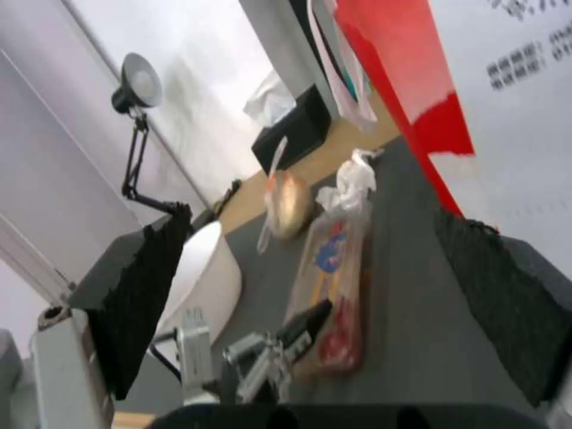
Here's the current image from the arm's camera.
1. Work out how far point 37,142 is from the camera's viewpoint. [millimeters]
~1126 millimetres.
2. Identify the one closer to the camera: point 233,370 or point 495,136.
Point 495,136.
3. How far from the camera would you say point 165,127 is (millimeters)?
~1137 millimetres.
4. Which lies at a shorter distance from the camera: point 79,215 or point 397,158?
Point 397,158.
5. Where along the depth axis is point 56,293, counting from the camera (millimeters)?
~1020 millimetres.
